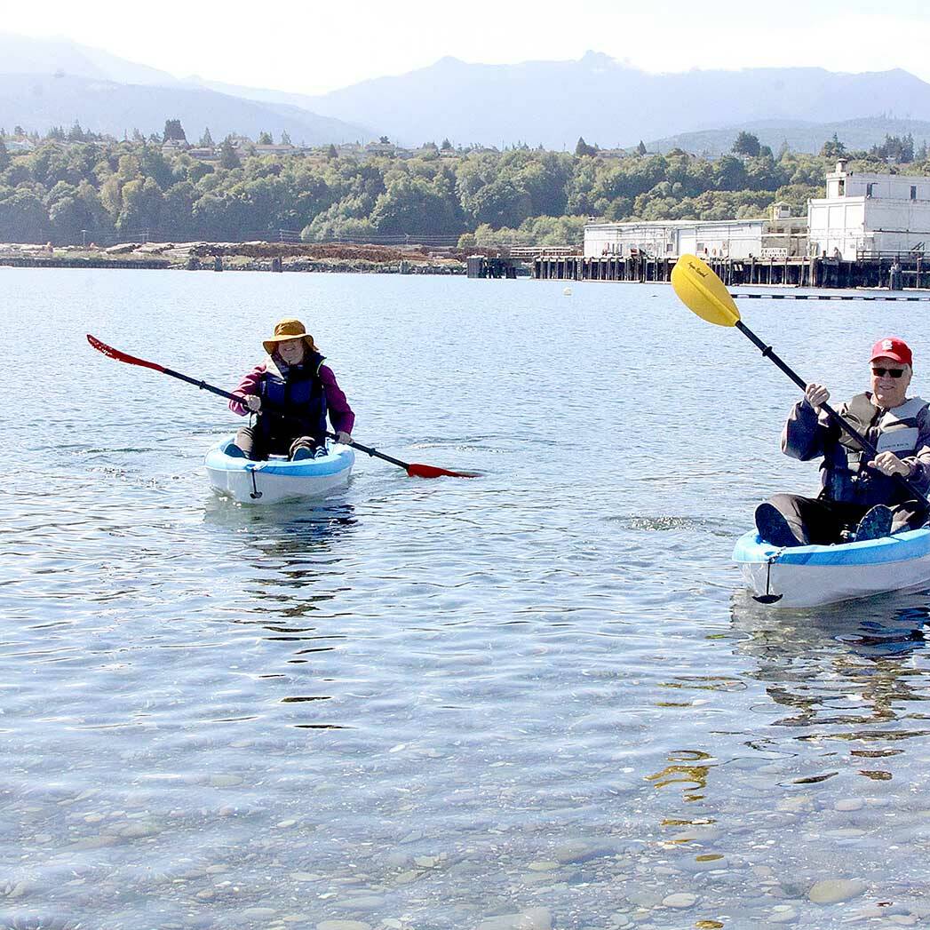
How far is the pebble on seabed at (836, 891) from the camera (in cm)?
671.1
